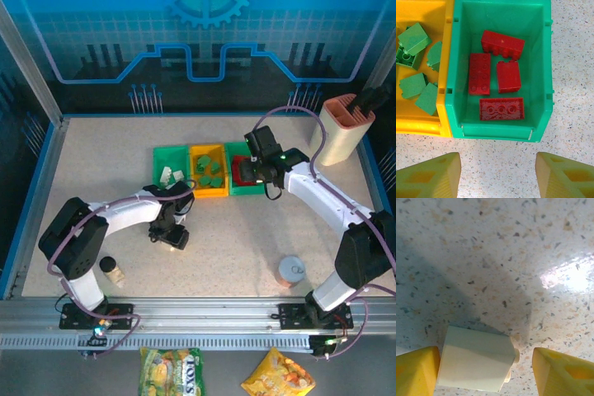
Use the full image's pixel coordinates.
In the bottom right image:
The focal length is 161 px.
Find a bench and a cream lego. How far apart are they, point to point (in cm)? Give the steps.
Bench: at (475, 260), depth ≈ 7.7 cm
Cream lego: at (477, 364), depth ≈ 8.6 cm
Gap across the image ≈ 5.4 cm
Depth gap = 8.6 − 7.7 = 0.9 cm
Straight-line distance = √(gap across the image² + depth gap²) = √(5.4² + 0.9²) = 5.5 cm
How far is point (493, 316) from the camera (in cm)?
9.1
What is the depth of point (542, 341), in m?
0.10
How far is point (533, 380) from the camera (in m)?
0.12
